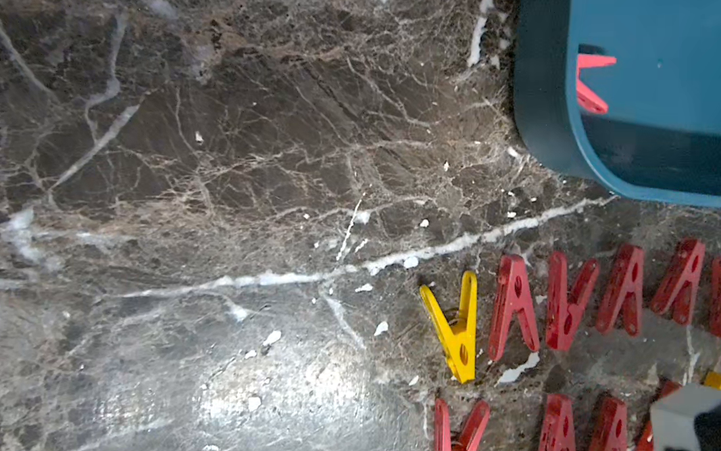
Camera-to-surface at 714,344 range? I need it in cm.
31 cm
How far from the surface at 309,429 is the surface at 714,344? I need it in cm.
30 cm
How far off is the surface at 500,153 from the surface at 352,184? I need it in cm.
9 cm
camera to the surface at 309,429 distance pls
I need it in cm.
24 cm
What is the distance between the camera and the surface at 352,184? I need it in cm.
23 cm
distance camera the surface at 500,153
I need it in cm.
25 cm
Tell me the distance between the camera and the surface at 461,100. I need it in cm.
24 cm
Which sits further from the lens, the surface at 478,339 or the surface at 192,140?
the surface at 478,339
